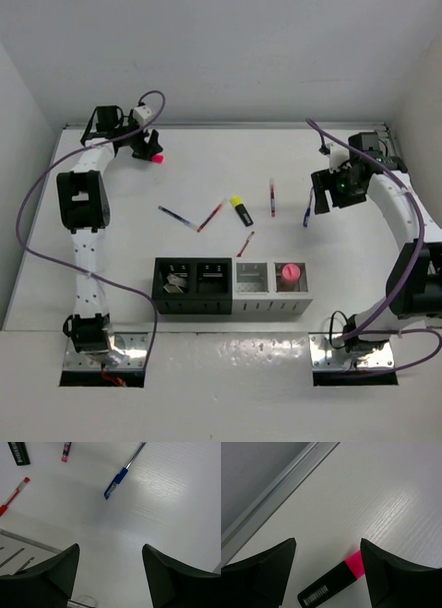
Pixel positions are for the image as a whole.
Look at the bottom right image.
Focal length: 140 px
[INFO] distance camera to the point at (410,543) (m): 0.173
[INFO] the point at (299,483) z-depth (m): 0.203
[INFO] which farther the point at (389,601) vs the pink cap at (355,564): pink cap at (355,564)
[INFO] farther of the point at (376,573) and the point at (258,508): point at (258,508)
